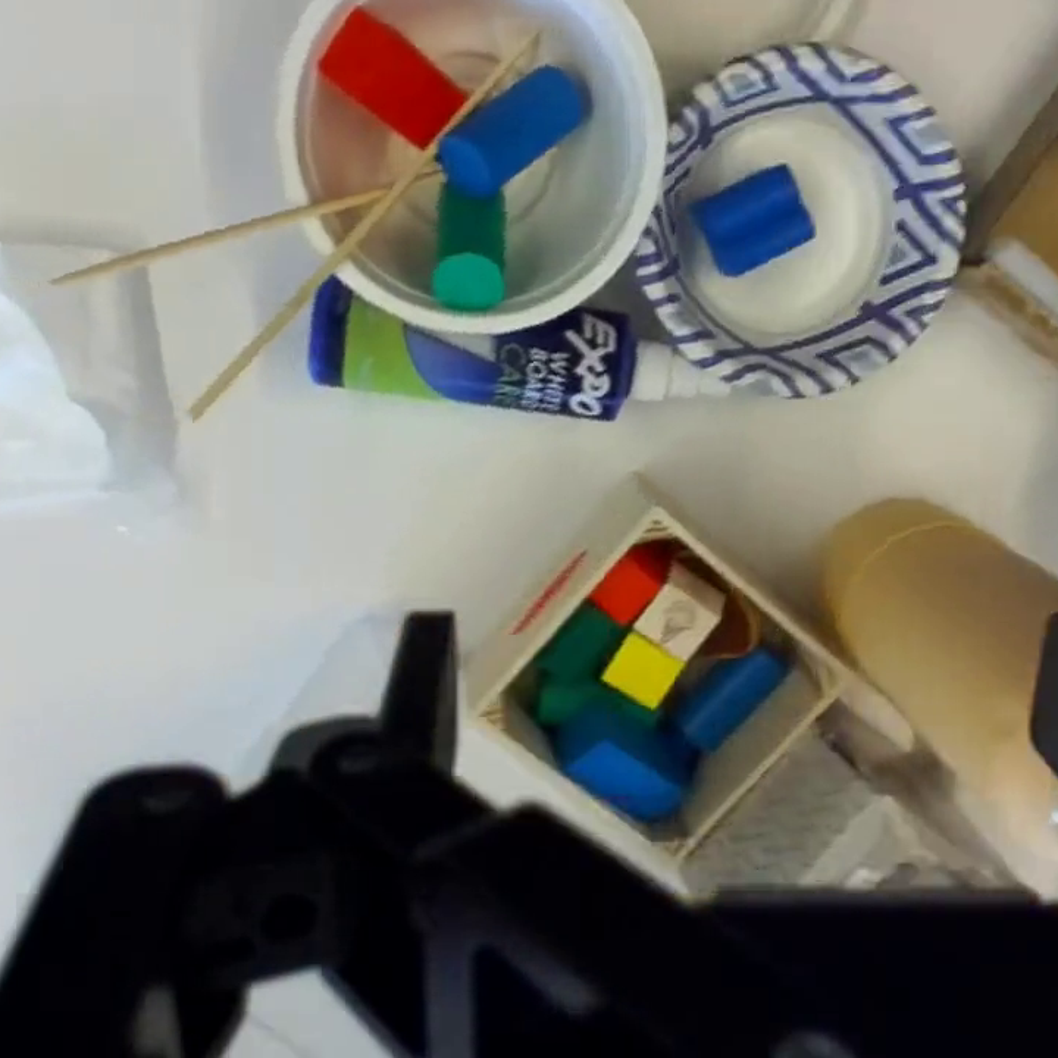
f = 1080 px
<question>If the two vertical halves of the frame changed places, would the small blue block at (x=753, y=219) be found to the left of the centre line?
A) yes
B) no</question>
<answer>A)</answer>
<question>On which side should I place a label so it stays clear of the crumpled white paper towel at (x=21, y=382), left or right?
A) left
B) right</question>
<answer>B)</answer>
